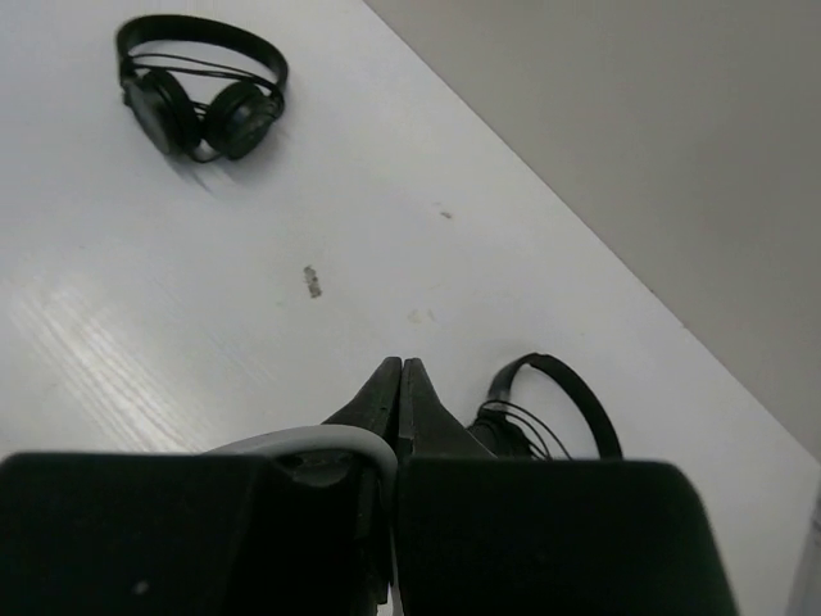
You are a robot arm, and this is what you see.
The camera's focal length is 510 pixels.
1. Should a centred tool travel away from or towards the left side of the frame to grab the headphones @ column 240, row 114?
towards
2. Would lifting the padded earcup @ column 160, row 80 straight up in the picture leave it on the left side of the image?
yes
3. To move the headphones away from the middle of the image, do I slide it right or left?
left
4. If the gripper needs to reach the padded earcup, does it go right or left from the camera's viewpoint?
left
